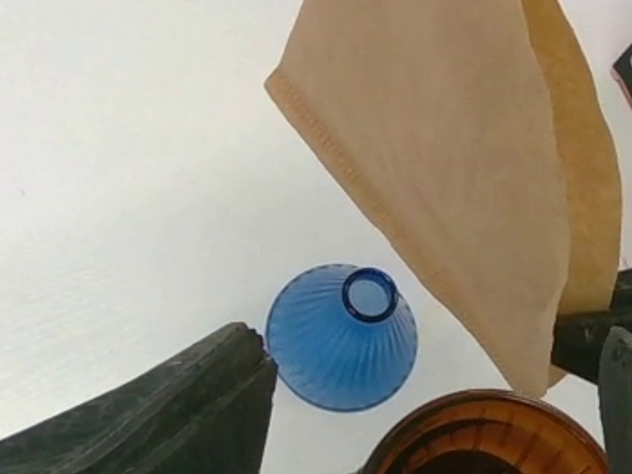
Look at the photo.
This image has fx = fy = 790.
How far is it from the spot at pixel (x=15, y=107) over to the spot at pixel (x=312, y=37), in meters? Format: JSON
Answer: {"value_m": 0.385}
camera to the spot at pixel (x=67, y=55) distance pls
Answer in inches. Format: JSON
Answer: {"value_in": 21.4}
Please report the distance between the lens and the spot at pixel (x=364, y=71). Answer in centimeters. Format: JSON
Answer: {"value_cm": 17.4}
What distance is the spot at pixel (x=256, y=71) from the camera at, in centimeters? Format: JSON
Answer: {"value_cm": 56.3}
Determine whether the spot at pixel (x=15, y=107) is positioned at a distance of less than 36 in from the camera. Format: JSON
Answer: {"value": true}
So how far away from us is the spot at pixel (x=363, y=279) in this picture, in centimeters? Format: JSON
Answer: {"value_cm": 43.3}
